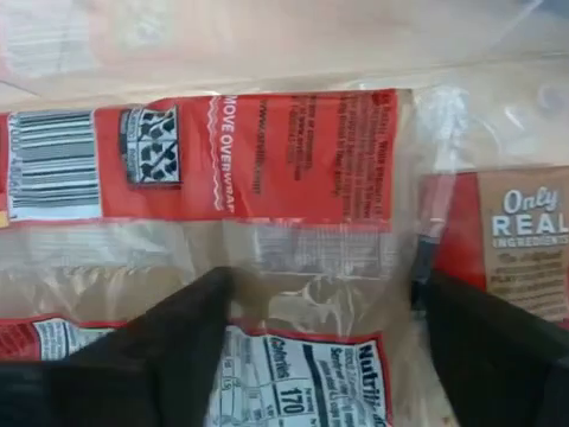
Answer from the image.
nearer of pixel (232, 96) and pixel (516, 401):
pixel (516, 401)
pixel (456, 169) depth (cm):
10.7
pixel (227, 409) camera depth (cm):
10.7
